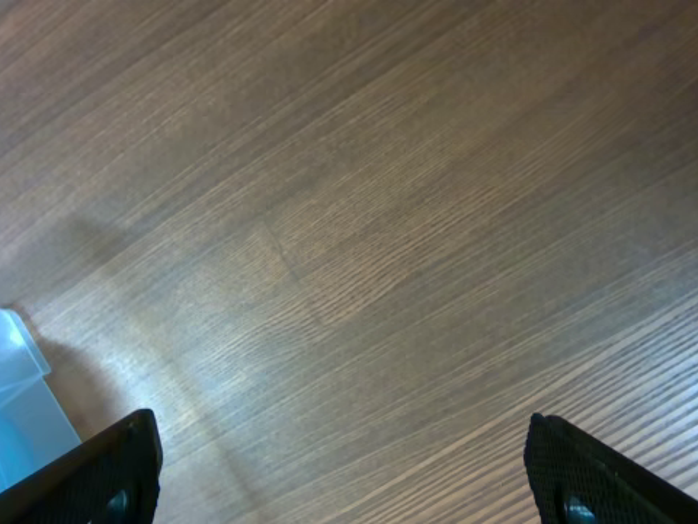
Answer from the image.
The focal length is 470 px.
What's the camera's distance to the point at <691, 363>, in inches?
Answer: roughly 12.7 inches
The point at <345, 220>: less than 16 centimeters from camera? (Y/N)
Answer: N
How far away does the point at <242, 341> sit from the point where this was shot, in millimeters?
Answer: roughly 375 millimeters
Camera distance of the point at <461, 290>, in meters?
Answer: roughly 0.347 meters
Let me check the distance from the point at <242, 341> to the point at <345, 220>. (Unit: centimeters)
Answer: roughly 12.6 centimeters
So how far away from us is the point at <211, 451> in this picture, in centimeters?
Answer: roughly 38.0 centimeters
